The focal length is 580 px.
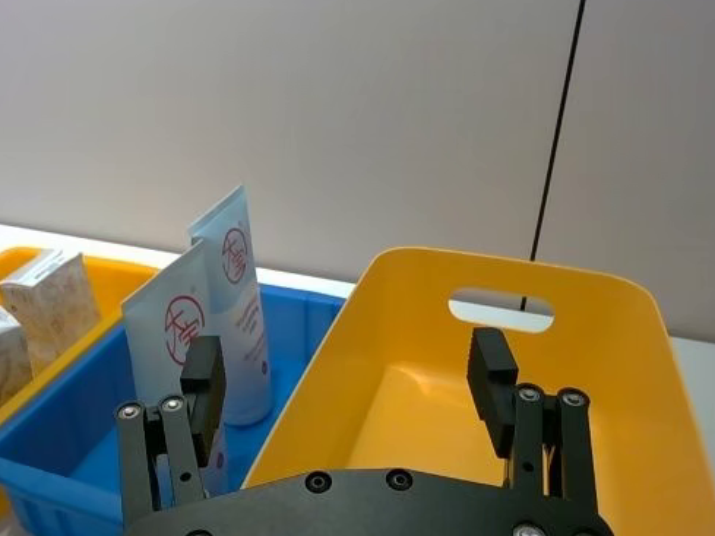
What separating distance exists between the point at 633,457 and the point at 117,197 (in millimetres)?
592

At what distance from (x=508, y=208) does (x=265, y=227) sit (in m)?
0.26

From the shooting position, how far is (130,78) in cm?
59.5

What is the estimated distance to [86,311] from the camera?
47.0 cm

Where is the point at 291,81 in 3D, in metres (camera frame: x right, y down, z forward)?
(-0.064, -0.180, 0.556)

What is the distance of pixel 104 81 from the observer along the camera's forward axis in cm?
60.4

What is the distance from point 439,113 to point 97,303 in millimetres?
350

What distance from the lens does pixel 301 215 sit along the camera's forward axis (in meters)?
0.62

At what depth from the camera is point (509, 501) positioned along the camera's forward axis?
0.12 metres

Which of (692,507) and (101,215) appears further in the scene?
(101,215)

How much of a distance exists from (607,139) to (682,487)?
32.0 centimetres

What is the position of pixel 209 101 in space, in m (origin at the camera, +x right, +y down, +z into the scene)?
(-0.152, -0.171, 0.586)

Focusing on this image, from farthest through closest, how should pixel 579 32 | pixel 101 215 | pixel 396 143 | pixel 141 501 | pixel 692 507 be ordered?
pixel 101 215, pixel 396 143, pixel 579 32, pixel 692 507, pixel 141 501

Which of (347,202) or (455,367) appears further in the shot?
(347,202)

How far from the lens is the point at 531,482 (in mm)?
136

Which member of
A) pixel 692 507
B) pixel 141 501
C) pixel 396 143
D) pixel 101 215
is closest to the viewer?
pixel 141 501

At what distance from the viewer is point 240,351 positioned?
1.302ft

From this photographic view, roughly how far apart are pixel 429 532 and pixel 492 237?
498mm

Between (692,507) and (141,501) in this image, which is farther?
(692,507)

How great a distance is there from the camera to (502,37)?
19.46 inches

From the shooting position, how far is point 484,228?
1.912ft

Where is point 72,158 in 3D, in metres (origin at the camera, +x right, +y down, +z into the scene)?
(-0.337, -0.130, 0.662)
